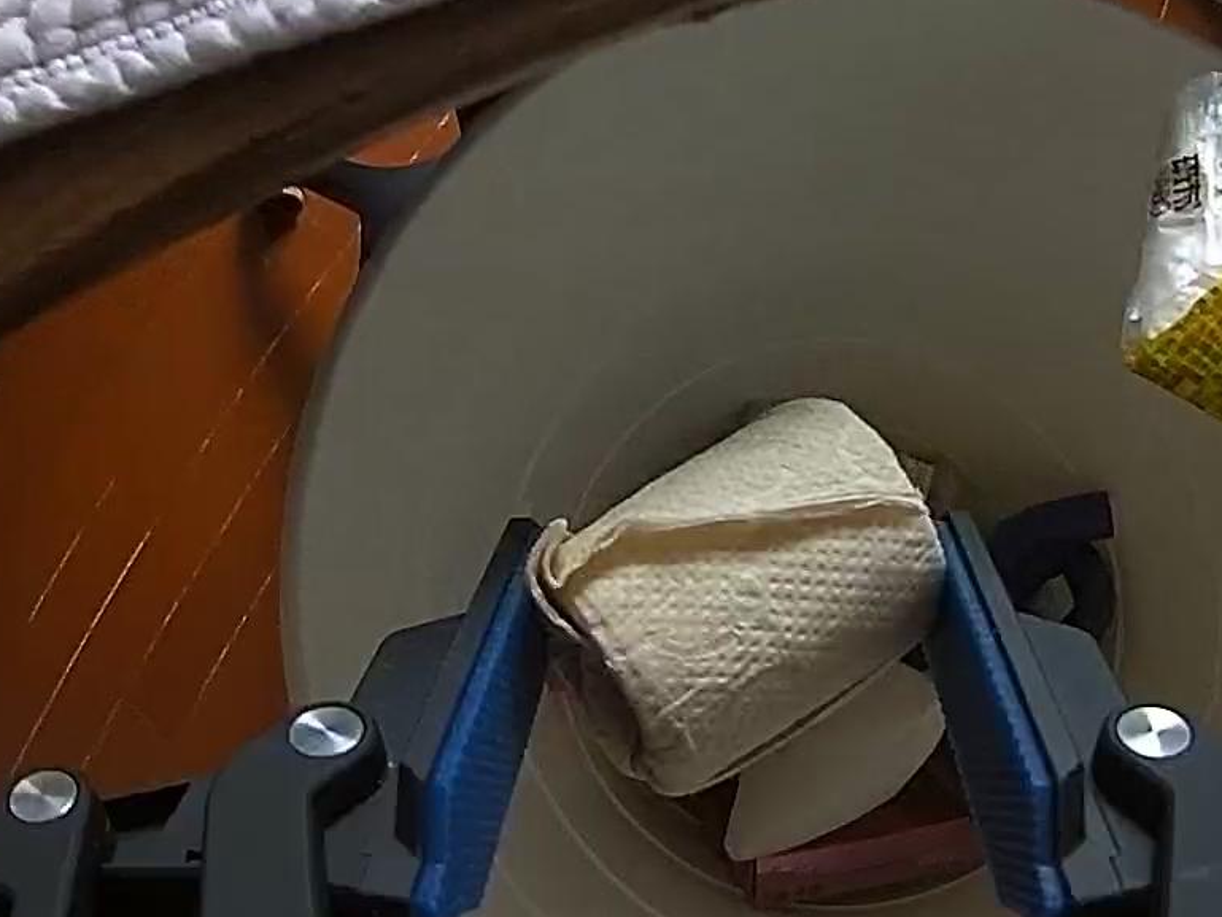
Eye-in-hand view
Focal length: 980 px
Input: Quick one: the beige paper towel seen at (736, 596) or the white round bin seen at (877, 194), which is farther out from the camera?
a. the white round bin b. the beige paper towel
Output: a. the white round bin
Input: How wide is the beige paper towel seen at (736, 596) from the gripper's point of view?
a. 8.1 centimeters b. 4.3 centimeters
Output: b. 4.3 centimeters
